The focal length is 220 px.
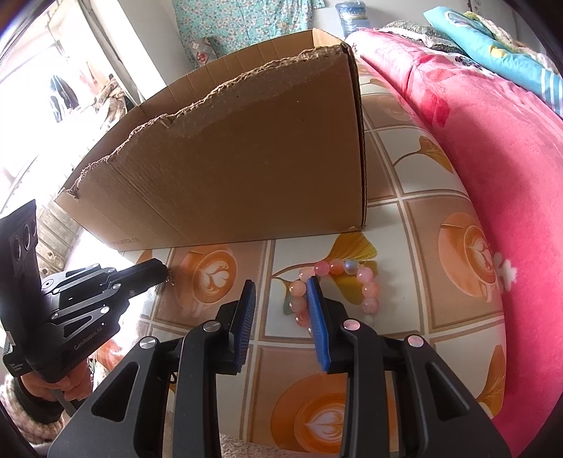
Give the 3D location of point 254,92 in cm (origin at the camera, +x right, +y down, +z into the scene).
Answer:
(-1.0, -5.2, 6.9)

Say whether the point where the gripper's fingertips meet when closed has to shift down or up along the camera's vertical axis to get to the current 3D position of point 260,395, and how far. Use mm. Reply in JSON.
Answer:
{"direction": "down", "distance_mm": 57}

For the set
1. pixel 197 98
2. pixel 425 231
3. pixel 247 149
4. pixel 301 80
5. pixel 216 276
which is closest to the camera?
pixel 301 80

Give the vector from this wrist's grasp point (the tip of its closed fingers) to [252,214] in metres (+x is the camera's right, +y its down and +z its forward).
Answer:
(-0.018, -0.048, 0.005)

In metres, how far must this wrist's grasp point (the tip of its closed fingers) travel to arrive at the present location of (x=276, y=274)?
0.016

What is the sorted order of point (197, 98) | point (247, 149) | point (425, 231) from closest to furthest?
point (247, 149) → point (425, 231) → point (197, 98)

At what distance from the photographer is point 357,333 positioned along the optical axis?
0.071m

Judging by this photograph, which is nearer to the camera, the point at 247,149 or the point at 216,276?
the point at 247,149

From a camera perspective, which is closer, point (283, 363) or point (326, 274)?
point (283, 363)

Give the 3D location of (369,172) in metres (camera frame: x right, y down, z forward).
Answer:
(0.075, -0.050, 0.164)

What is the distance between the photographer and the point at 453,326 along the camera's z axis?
8.4 cm

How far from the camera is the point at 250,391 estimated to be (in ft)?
0.333

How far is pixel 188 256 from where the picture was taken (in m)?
0.176

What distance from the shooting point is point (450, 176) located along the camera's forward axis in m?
0.138

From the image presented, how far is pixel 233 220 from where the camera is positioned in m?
0.141

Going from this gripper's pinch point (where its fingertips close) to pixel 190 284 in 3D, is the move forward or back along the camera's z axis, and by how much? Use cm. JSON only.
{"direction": "forward", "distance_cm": 2.9}

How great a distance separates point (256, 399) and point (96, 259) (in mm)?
304

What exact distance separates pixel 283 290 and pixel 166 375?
0.088 metres

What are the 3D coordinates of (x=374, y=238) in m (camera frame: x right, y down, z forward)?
(0.062, 0.004, 0.132)

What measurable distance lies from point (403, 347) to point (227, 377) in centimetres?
10.3

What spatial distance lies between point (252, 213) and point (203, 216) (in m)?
0.035

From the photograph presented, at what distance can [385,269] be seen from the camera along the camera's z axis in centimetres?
11.8

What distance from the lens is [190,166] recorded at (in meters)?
0.101

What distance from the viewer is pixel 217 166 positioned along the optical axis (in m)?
0.102

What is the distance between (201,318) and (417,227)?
163mm

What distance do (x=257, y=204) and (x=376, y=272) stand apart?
0.269 ft
